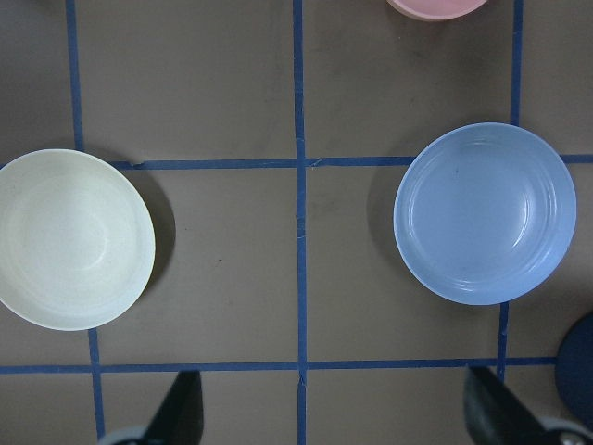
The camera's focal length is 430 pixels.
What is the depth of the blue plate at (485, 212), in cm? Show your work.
Physical size ≈ 19.9 cm
Opposite edges: (485, 123), (485, 304)
Apparent size = 304 − 123 = 181 px
Depth = focal length × physical size / apparent size = 430 × 19.9 / 181 = 47.3 cm
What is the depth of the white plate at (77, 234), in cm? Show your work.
Physical size ≈ 19.8 cm
Opposite edges: (77, 152), (77, 329)
Apparent size = 329 − 152 = 177 px
Depth = focal length × physical size / apparent size = 430 × 19.8 / 177 = 48.1 cm
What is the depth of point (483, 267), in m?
0.496
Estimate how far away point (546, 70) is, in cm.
47.4
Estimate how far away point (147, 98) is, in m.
0.476
